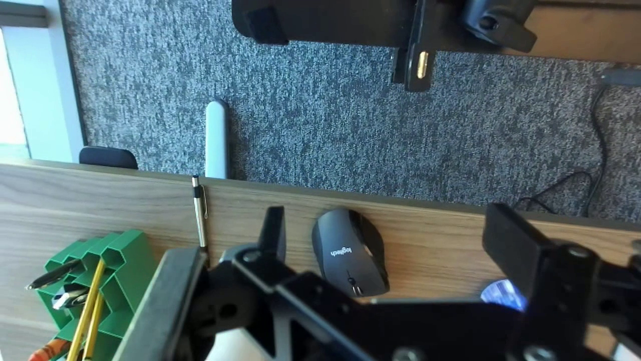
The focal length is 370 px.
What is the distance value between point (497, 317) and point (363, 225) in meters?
0.261

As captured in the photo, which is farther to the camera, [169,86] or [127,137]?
[127,137]

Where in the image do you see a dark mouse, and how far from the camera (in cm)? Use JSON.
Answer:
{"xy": [350, 252], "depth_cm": 34.2}

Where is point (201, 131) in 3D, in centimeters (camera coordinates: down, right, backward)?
(-15.1, -36.5, -113.8)

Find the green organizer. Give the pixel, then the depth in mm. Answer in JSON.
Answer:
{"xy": [134, 273], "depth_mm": 389}

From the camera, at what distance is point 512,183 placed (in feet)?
3.496

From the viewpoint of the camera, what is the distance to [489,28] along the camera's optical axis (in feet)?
0.815

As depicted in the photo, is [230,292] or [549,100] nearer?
[230,292]

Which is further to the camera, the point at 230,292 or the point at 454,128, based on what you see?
the point at 454,128

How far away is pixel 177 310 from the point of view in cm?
9.0

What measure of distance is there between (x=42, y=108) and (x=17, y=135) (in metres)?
0.158

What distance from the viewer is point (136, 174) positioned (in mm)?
392

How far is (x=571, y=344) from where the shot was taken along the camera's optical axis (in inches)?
2.82

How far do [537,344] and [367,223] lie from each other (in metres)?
0.286

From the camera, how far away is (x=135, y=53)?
1078 mm

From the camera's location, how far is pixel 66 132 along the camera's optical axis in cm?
119.1

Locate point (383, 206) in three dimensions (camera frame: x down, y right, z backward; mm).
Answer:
(26, 63, -360)

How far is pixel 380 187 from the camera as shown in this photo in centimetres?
112.4

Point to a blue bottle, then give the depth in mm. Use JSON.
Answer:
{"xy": [502, 294], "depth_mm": 346}

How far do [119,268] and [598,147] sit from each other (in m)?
1.164

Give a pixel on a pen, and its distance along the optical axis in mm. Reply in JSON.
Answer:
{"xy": [199, 216], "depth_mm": 390}
